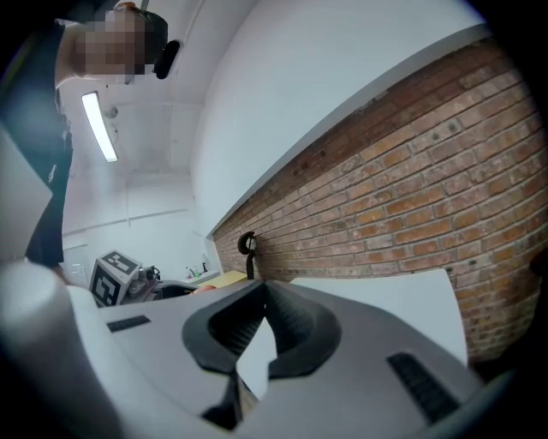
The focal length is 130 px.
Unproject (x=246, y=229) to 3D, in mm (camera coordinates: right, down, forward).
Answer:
(-265, 106, 1239)

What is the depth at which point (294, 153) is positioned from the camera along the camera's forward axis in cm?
58.2

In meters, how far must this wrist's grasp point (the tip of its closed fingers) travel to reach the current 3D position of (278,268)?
0.92

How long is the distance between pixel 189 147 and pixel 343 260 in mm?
2776

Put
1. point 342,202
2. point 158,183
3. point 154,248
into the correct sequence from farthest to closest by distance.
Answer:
point 158,183 → point 154,248 → point 342,202

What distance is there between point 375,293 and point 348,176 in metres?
0.47

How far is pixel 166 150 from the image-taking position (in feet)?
5.82

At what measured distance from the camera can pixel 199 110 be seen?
53.81 inches

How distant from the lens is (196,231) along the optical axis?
225.8 cm

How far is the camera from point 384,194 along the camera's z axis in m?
0.40

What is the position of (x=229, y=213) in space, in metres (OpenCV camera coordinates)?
(-0.434, -0.053, 1.229)

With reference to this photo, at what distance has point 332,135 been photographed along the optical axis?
0.50 meters

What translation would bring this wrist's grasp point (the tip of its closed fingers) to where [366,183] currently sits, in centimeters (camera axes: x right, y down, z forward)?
(37.5, -19.0, 33.7)

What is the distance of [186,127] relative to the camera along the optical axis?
5.039 ft

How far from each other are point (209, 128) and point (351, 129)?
1.53 metres

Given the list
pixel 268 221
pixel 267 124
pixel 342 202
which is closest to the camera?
pixel 342 202

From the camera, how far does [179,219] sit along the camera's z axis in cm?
214.3

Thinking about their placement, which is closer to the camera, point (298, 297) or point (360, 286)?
point (298, 297)

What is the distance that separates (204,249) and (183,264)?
0.45m

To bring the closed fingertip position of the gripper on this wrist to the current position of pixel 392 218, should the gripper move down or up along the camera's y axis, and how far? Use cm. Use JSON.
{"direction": "up", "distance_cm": 5.4}

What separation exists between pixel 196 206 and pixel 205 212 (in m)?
0.79

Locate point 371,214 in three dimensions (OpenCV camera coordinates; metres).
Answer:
(0.390, -0.015, 0.447)

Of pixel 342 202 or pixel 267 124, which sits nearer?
pixel 342 202

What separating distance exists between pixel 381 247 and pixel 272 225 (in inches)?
26.33

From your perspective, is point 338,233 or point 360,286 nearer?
point 360,286

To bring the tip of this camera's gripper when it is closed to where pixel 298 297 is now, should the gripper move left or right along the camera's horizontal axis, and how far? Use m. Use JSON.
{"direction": "right", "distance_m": 0.023}

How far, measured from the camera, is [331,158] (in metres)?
0.53
